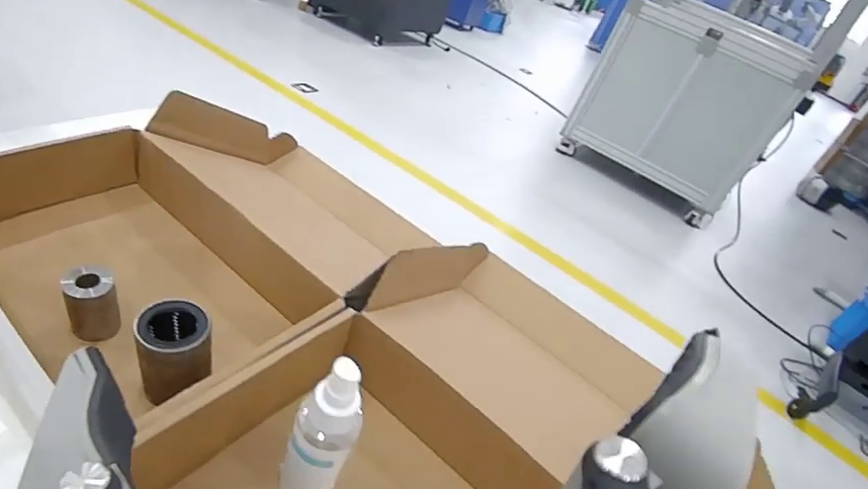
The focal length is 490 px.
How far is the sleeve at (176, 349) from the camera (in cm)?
32.4
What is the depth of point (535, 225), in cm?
200.4
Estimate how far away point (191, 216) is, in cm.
49.4
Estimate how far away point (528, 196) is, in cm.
217.1
